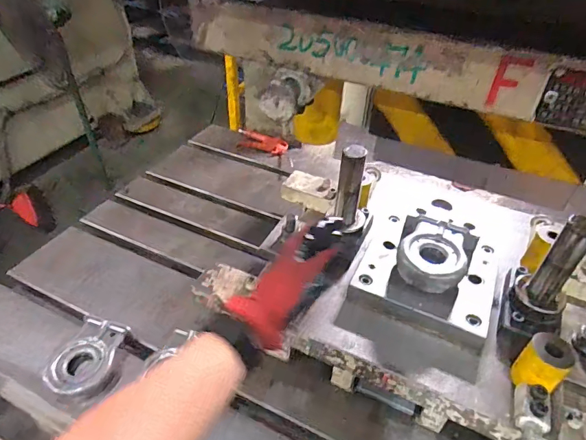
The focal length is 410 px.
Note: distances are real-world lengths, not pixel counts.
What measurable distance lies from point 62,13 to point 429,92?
2579 mm

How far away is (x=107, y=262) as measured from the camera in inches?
32.11

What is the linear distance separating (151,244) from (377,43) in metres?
0.676

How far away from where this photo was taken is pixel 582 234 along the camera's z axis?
516 mm

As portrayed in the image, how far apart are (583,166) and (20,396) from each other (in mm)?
943

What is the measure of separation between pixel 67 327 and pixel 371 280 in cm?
50.0

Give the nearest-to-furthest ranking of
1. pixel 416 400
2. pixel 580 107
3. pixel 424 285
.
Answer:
pixel 580 107
pixel 416 400
pixel 424 285

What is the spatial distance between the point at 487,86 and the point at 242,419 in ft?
1.649

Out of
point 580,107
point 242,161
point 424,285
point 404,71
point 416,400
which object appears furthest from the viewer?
point 242,161

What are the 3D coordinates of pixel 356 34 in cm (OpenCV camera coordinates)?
(4.9, -14.2, 31.6)

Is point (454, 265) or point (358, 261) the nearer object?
point (454, 265)

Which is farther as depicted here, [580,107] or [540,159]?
[540,159]

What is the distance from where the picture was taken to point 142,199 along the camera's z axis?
3.096 ft

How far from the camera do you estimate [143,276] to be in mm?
808

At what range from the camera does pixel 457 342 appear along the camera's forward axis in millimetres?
588

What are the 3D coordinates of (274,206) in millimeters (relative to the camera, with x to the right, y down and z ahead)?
(-45, -33, 1013)

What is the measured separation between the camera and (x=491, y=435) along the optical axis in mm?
533

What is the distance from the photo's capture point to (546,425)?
0.478m

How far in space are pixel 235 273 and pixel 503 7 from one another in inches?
20.17

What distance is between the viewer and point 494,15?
33.2 centimetres

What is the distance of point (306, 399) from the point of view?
623mm

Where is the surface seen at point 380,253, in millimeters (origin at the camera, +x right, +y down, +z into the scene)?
(142, 54, 675)

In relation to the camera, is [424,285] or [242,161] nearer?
[424,285]
